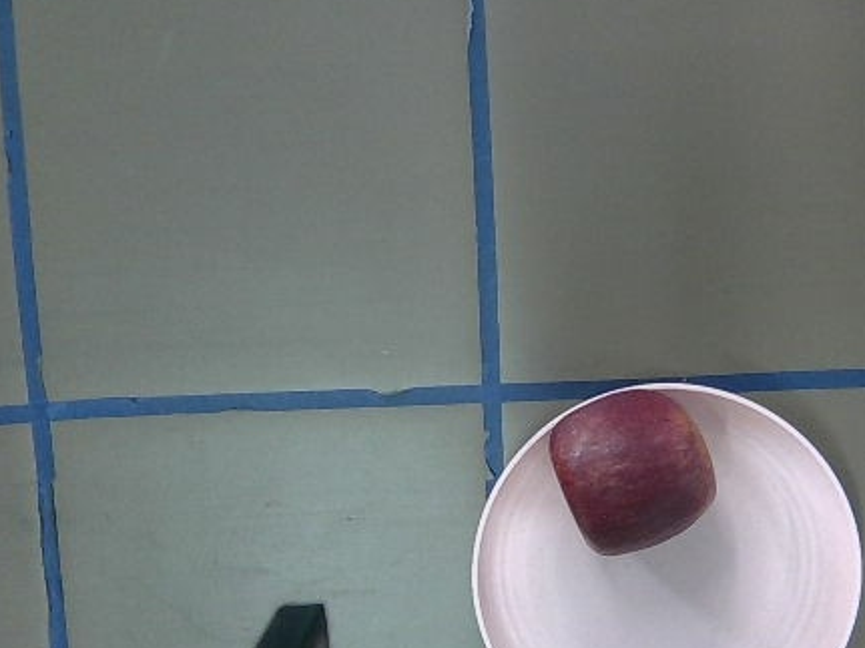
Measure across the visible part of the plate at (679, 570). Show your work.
Real span ≈ 19.8 cm
Edges: (485, 645), (849, 506)
Span in pixels = √((849 − 485)² + (645 − 506)²) = 390 px
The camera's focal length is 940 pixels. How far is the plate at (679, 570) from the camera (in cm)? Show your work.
Distance from the camera = focal length × real span ÷ span in pixels = 940 × 19.8 ÷ 390 = 47.7 cm
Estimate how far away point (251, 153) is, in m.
0.481
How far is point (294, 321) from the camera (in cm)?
49.1
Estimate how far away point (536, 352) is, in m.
0.493
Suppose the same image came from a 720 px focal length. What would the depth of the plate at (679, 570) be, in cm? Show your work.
Distance from the camera = focal length × real span ÷ span in pixels = 720 × 19.8 ÷ 390 = 36.6 cm
